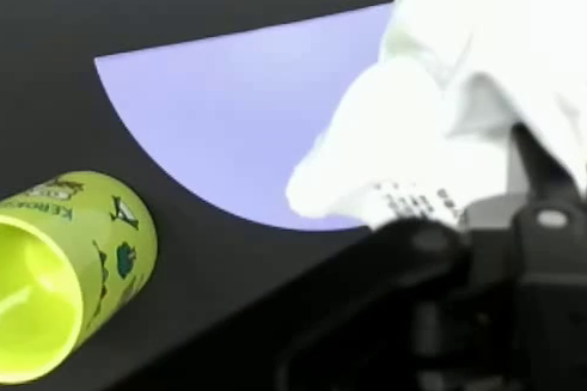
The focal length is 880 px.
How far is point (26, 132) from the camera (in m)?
0.51
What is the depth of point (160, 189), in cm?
50.7
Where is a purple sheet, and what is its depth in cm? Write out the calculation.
Pixel: (224, 101)
Edge pixels: (242, 33), (278, 226)
Span in pixels = √((278 − 242)² + (226 − 33)²) = 196 px
Actual span ≈ 11.1 cm
Distance from the camera = focal length × actual span / span in pixels = 880 × 11.1 / 196 = 49.8 cm
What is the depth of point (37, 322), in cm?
46.7
